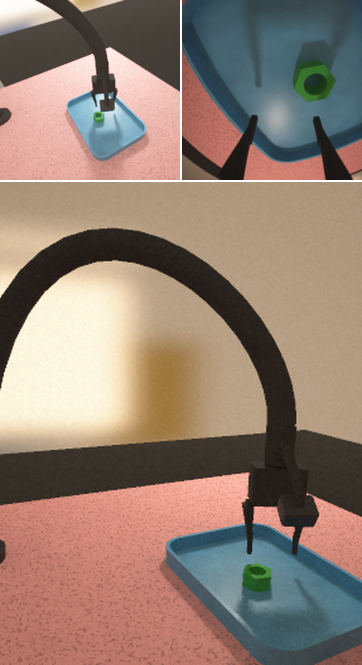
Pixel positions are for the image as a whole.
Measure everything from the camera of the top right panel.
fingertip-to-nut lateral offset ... 35 millimetres to the right
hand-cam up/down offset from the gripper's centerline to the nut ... 25 millimetres up
